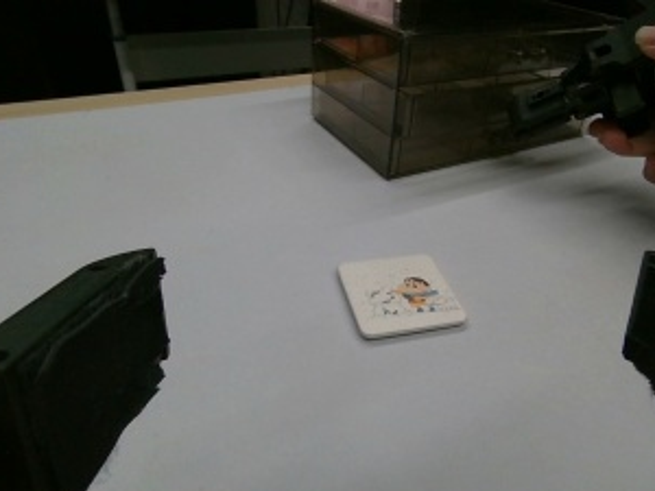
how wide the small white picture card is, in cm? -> 5.5 centimeters
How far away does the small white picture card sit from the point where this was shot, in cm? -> 25.6 centimeters
